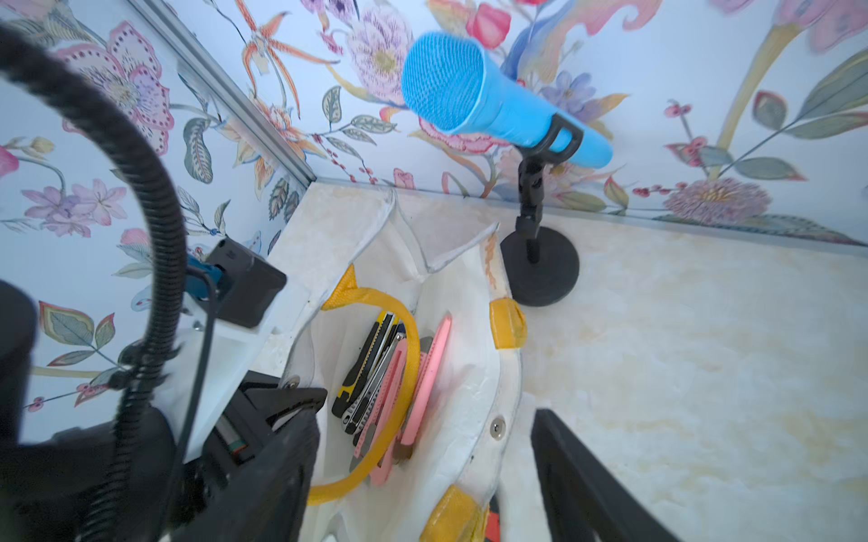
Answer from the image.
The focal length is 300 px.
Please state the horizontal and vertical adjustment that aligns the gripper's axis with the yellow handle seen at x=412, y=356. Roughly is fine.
Move 0.01 meters left and 0.16 meters down.
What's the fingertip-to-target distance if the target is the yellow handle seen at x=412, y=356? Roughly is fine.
It's 0.25 meters.
